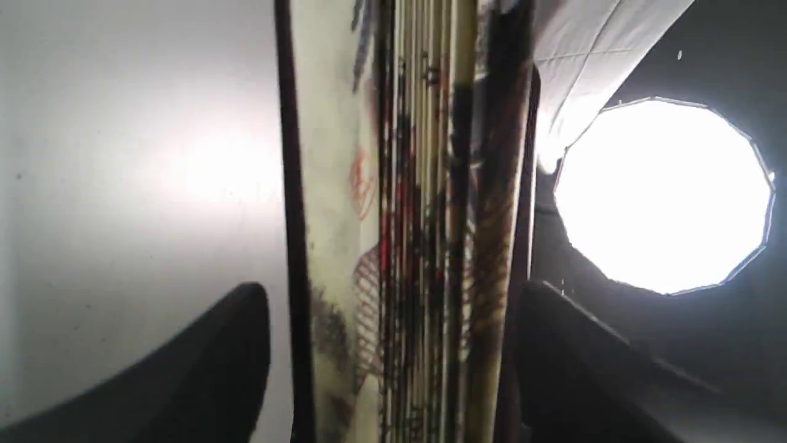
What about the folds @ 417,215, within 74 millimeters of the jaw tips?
yes

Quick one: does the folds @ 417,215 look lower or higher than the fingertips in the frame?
higher

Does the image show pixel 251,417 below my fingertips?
yes

